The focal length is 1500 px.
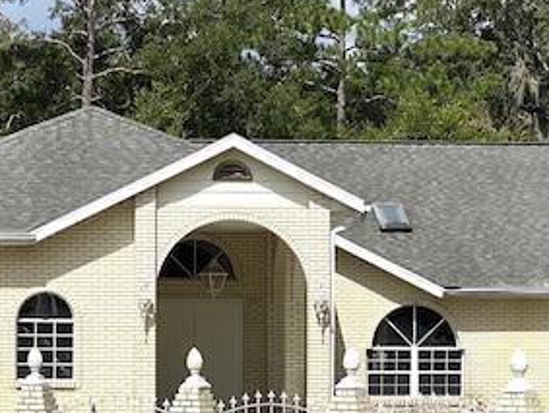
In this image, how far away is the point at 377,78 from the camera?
154 feet

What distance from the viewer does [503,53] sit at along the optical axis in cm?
6151

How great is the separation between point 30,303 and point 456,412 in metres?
7.19

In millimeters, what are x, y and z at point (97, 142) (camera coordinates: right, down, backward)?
(-3182, -1155, -26971)

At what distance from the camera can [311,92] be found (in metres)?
46.5

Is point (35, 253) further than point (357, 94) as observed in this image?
No

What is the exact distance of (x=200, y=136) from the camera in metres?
44.2

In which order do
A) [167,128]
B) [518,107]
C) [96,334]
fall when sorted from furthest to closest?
1. [518,107]
2. [167,128]
3. [96,334]

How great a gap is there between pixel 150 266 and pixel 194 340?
350cm

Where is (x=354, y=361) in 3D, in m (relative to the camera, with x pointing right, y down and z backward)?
(0.92, 1.79, -17.29)

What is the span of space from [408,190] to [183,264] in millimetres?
5821

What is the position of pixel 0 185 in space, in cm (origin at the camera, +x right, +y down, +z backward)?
(-454, -36, -2472)

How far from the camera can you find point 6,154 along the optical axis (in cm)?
2623

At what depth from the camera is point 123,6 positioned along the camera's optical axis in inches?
1817

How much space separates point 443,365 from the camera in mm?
26248

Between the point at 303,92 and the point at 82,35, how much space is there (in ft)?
23.2

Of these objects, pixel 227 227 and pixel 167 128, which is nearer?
pixel 227 227

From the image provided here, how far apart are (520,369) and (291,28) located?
31.5 metres

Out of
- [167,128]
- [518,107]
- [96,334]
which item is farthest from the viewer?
[518,107]

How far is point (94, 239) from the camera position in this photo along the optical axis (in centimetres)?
2317

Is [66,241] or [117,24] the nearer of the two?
[66,241]

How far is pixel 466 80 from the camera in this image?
52607mm

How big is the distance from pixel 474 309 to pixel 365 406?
377 inches
